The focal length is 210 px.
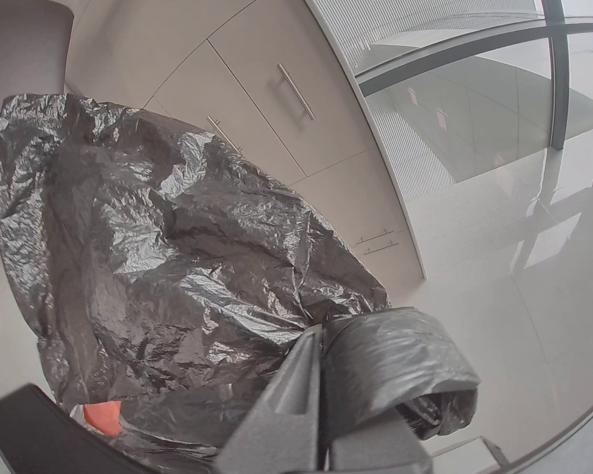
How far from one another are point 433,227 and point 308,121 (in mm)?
981

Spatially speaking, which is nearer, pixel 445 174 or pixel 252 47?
pixel 252 47

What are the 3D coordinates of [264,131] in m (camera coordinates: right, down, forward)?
(-0.088, -0.271, 0.518)

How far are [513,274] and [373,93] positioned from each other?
3.432 feet

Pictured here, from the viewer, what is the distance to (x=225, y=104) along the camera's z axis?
47.0cm

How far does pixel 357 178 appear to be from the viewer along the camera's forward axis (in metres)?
0.59

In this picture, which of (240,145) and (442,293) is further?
(442,293)

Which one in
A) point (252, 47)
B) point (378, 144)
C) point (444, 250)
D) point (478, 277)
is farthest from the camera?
point (444, 250)

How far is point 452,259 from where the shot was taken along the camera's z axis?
0.92 m

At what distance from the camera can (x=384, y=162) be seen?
1.780 ft

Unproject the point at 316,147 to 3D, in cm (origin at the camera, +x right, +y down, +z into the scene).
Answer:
(5.0, -23.6, 53.6)

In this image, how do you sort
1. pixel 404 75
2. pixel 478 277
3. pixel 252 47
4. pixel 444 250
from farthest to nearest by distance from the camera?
1. pixel 444 250
2. pixel 478 277
3. pixel 404 75
4. pixel 252 47

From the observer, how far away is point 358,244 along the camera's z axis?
2.693ft

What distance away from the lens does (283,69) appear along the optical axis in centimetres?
37.5

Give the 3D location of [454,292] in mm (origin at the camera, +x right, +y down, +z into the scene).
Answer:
(730, 275, 835)

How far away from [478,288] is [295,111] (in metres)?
1.05

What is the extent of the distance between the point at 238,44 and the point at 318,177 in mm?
402

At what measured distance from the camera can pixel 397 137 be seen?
962mm

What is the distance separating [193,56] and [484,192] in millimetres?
1490

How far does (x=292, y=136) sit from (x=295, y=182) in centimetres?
14.9

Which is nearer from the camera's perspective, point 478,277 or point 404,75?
point 404,75

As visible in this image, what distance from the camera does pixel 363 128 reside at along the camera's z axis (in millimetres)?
478

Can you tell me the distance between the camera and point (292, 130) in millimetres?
507
